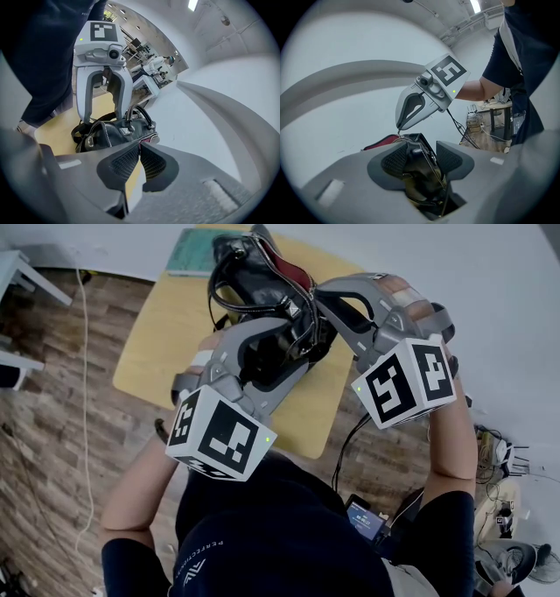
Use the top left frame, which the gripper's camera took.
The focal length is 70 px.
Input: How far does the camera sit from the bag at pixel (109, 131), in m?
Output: roughly 0.113 m
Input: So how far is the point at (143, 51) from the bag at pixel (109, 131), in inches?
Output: roughly 219.5 in
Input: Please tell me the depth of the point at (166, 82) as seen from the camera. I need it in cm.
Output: roughly 215.0 cm
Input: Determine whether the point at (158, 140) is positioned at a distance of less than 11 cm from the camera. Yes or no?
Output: no
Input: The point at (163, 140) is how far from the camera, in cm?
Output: roughly 56.7 cm
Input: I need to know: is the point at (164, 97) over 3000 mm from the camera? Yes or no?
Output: no
